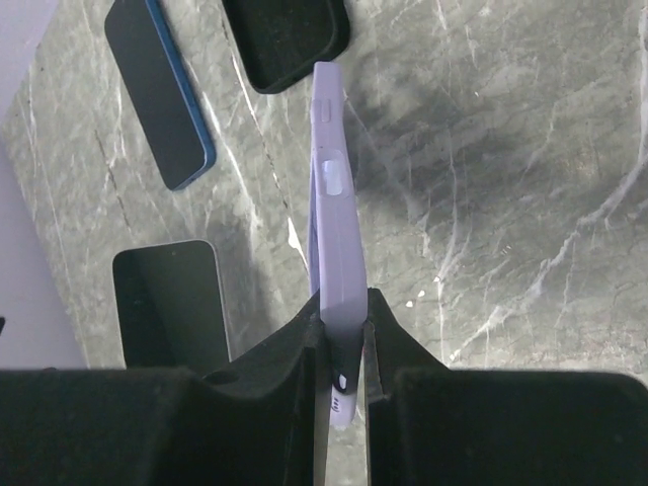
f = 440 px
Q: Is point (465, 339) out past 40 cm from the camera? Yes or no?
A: No.
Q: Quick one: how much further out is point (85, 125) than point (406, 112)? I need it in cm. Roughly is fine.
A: About 24 cm.
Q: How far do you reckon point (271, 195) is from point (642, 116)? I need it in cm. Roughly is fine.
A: About 21 cm.
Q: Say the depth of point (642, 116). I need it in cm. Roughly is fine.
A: About 15 cm.
